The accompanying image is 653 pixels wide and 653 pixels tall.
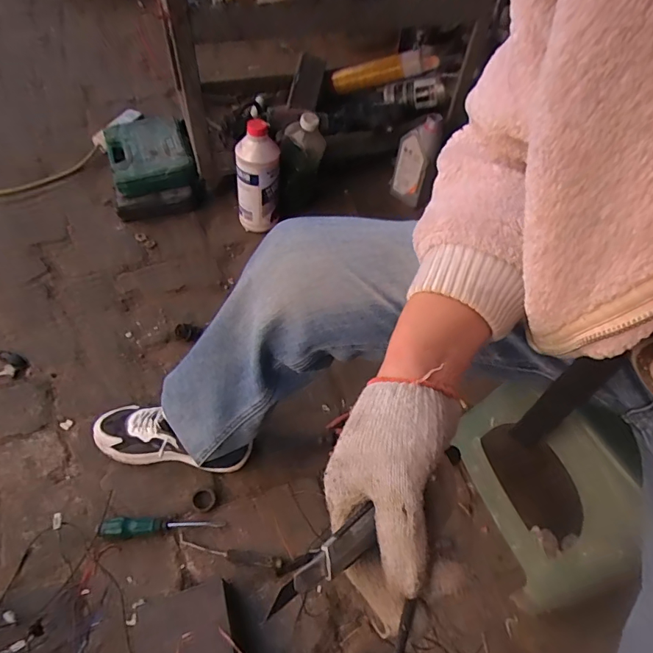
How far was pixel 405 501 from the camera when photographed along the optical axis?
23.1 cm

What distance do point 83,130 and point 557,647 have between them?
141.8 centimetres

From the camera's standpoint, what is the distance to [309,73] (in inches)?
49.28

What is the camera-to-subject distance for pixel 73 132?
1.101m

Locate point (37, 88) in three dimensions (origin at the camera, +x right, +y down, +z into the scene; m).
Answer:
(-0.701, -0.577, 1.084)

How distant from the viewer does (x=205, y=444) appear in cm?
63.0

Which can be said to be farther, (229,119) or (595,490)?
(229,119)

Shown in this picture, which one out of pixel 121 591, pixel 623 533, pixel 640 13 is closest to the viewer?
pixel 640 13

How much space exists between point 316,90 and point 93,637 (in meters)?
1.323

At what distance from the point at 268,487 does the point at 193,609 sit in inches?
7.81

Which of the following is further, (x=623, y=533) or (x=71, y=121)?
(x=71, y=121)

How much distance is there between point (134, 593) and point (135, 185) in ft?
2.554

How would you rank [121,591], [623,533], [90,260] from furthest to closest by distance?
1. [90,260]
2. [121,591]
3. [623,533]

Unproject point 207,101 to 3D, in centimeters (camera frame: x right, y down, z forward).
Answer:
(-28.3, -53.4, 106.0)

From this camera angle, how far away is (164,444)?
0.688 metres

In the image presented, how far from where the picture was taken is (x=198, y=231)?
1.011m

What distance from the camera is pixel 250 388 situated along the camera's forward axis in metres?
0.555

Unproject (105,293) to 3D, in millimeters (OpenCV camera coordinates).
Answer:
(-453, -67, 916)

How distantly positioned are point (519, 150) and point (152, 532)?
704 mm

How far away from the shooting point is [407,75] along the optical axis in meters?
1.235

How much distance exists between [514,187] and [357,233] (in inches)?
6.36

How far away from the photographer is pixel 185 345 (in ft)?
2.857

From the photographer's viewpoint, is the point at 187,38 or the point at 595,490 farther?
the point at 187,38
